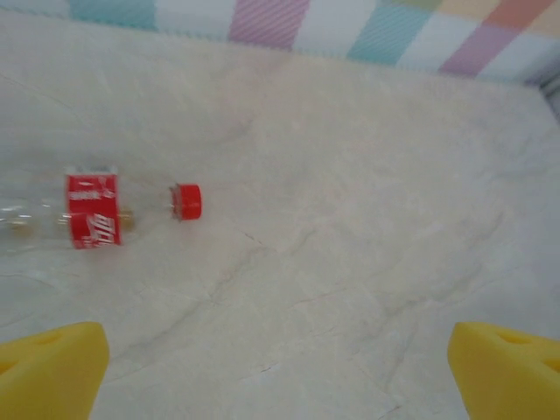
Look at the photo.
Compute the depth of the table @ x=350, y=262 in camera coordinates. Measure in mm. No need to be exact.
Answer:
345 millimetres.
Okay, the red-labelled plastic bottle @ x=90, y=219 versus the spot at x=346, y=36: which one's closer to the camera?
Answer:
The red-labelled plastic bottle @ x=90, y=219.
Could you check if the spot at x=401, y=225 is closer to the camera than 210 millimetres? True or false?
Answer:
False.
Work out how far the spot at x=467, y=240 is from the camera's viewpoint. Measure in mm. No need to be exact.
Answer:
410 millimetres.
